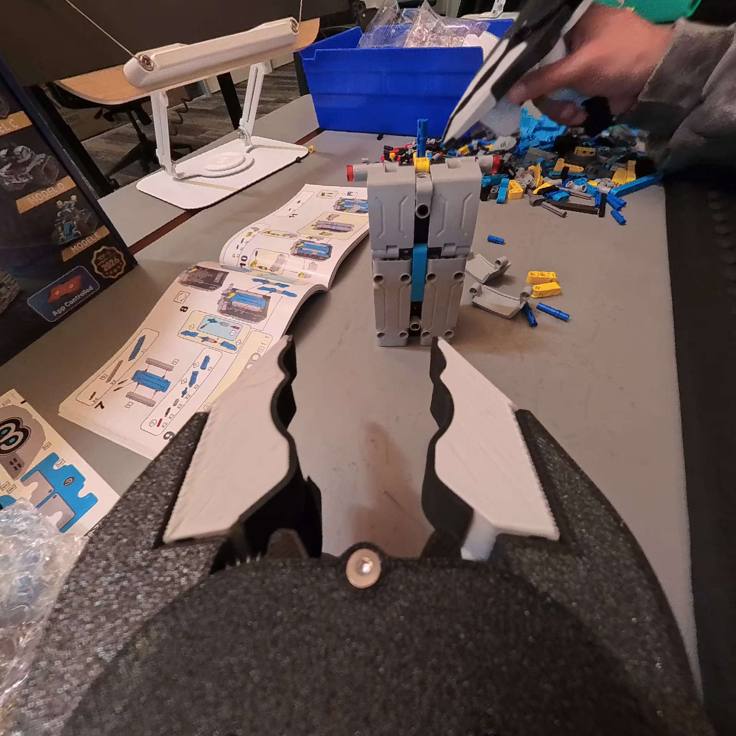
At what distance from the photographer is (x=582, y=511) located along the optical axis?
0.064 m

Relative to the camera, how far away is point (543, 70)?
0.299m

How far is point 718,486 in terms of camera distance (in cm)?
14.9

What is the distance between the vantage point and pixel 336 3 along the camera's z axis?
41.4cm

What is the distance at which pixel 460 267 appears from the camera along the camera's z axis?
18.1 cm

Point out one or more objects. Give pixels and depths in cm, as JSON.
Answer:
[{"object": "grey block model", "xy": [420, 255], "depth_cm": 17.5}, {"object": "open instruction booklet", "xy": [223, 314], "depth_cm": 24.9}, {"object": "white stand", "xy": [224, 173], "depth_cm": 44.4}, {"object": "blue bin", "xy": [394, 83], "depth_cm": 44.9}]

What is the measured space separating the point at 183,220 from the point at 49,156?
0.148 m

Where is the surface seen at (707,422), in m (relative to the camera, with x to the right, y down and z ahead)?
(0.186, 0.030, 0.169)

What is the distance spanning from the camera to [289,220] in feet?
1.142

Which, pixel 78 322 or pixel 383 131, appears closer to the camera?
pixel 78 322

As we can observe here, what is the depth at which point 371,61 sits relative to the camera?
43.9cm

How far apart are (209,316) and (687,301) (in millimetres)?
363

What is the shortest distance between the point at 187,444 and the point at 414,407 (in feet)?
0.479

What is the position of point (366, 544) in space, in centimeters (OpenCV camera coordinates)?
(-0.1, 8.9, 15.6)

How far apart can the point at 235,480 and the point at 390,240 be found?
0.475 feet

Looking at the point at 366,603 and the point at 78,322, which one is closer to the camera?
the point at 366,603

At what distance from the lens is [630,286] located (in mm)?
255
